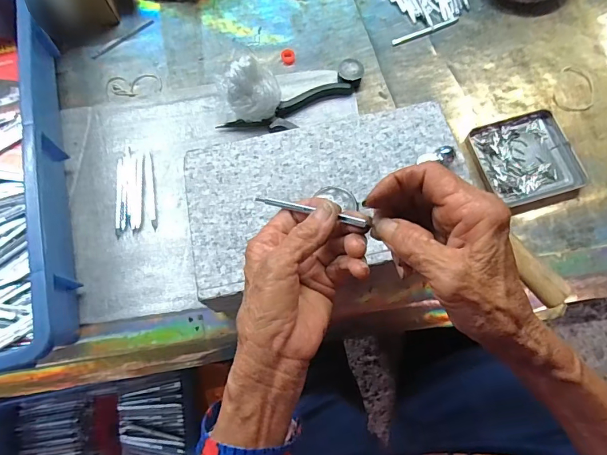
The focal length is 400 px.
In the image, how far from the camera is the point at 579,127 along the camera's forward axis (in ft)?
1.458

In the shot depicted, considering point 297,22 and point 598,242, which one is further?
point 297,22

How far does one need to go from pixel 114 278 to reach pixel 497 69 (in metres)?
0.496

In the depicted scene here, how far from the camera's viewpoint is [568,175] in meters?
0.428

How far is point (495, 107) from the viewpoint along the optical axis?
46.2cm

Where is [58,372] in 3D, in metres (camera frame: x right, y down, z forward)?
(-0.256, 0.152, 0.417)

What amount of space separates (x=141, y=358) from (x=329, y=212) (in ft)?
0.928

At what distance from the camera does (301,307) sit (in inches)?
10.17

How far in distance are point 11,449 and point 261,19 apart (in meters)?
0.694

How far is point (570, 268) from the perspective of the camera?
0.401 metres

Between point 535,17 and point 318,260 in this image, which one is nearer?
point 318,260

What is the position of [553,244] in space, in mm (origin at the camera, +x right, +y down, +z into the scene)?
(251, 17, 403)

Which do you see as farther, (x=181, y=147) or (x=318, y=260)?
(x=181, y=147)

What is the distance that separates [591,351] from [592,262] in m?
0.625

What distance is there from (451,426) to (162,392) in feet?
1.323

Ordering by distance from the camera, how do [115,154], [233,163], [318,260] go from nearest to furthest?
1. [318,260]
2. [233,163]
3. [115,154]

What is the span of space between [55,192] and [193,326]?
19.2 centimetres

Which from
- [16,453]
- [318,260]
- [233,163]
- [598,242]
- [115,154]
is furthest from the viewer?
[16,453]

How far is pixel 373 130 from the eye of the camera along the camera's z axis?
369 mm

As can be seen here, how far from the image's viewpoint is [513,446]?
38.8cm

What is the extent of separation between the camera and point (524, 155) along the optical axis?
440 millimetres

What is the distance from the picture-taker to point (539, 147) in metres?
0.442

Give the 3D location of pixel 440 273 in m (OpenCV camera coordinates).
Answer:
(0.071, 0.024, 0.208)
